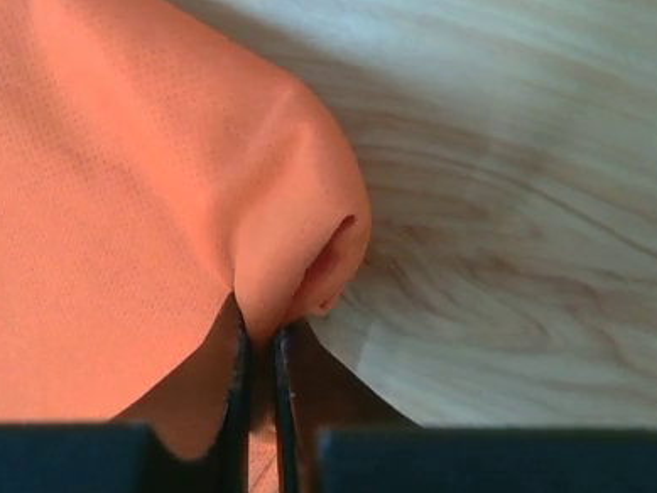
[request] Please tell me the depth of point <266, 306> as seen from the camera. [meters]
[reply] 0.129 m
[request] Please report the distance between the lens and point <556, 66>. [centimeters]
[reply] 11.3 cm
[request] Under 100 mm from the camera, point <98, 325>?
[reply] no
